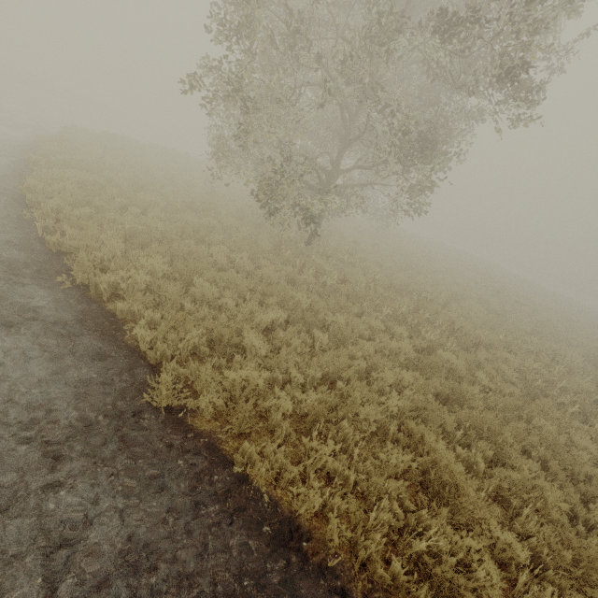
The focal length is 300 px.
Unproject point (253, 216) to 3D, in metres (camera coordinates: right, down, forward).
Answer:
(-2.20, -4.02, 14.54)

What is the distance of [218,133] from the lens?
17.3 m

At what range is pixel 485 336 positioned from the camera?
10.7m

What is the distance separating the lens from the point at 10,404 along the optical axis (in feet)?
11.8

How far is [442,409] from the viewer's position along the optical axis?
6.19 meters

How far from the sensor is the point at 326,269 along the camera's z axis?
1057cm

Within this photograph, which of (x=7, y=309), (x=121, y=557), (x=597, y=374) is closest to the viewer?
(x=121, y=557)

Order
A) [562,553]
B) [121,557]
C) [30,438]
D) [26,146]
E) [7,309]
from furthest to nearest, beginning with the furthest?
[26,146], [7,309], [562,553], [30,438], [121,557]

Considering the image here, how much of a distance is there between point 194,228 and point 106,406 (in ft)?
24.1

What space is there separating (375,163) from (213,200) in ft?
25.9

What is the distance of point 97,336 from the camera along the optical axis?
4965mm

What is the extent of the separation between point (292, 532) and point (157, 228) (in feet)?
27.3

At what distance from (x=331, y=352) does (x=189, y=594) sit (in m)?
4.23

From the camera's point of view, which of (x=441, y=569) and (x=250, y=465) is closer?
(x=441, y=569)

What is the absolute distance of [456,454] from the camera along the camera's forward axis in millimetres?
5168

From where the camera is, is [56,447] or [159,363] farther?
[159,363]

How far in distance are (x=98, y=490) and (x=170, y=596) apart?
1261mm

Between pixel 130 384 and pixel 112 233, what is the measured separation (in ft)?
16.6

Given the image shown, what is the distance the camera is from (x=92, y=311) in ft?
17.8

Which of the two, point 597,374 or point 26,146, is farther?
point 26,146
